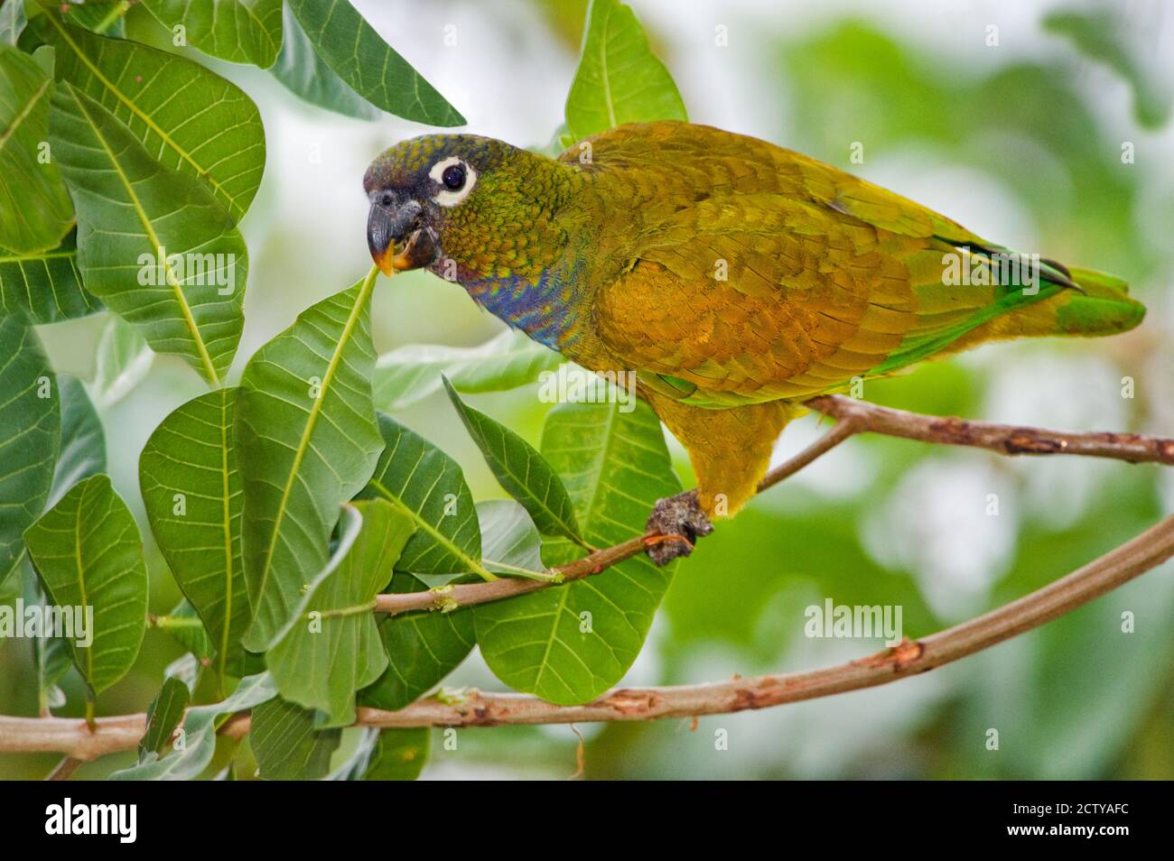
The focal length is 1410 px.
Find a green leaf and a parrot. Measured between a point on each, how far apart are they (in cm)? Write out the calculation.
Green leaf: pixel (303, 449), depth ≈ 35.3 cm
Parrot: pixel (715, 279), depth ≈ 42.9 cm
Offset across the image ≈ 12.1 cm
Depth offset = 42.9 - 35.3 = 7.6 cm
Straight-line distance = sqrt(offset across the image^2 + depth offset^2) = sqrt(12.1^2 + 7.6^2) = 14.3 cm
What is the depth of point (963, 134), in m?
0.584
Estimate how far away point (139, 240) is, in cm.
35.0
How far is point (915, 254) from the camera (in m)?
0.451
